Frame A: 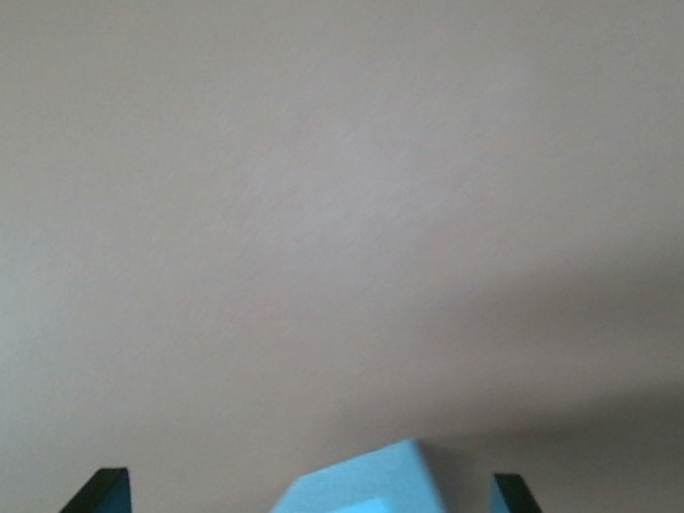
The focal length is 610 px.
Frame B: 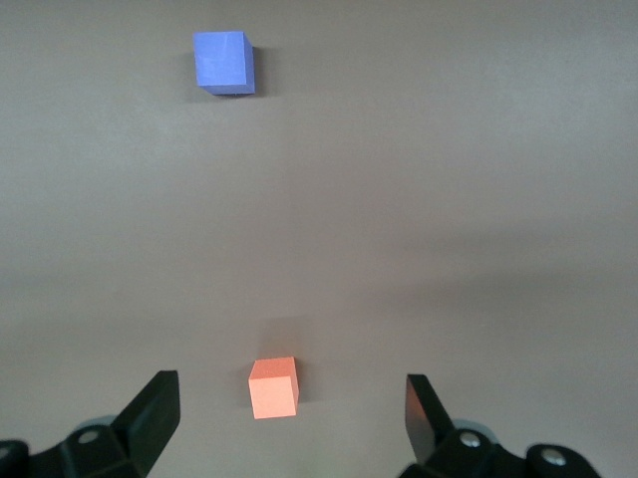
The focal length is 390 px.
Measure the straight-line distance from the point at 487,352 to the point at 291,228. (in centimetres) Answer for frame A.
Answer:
10.4 cm.
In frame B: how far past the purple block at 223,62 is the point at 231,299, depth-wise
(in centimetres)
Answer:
11.9 cm.
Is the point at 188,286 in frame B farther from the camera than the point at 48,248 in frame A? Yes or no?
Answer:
Yes.
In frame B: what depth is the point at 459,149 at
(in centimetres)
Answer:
53.4 cm.
